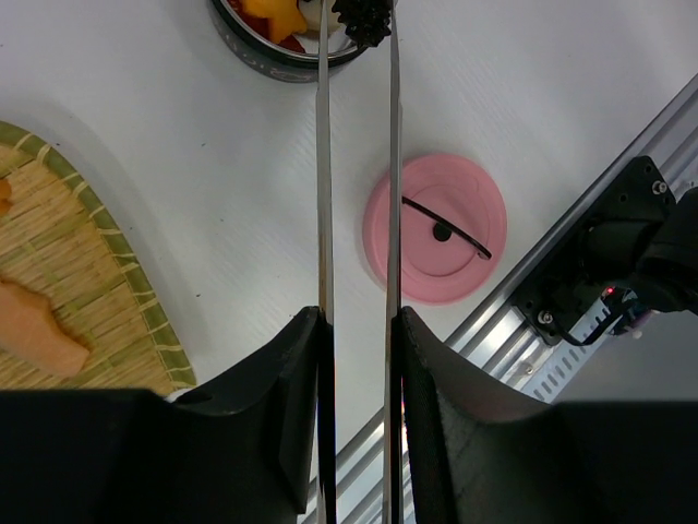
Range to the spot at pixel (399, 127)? The depth is 13.1 inches.
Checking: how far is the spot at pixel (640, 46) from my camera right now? It's roughly 15.6 inches from the lens.
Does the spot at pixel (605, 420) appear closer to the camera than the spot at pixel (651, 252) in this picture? Yes.
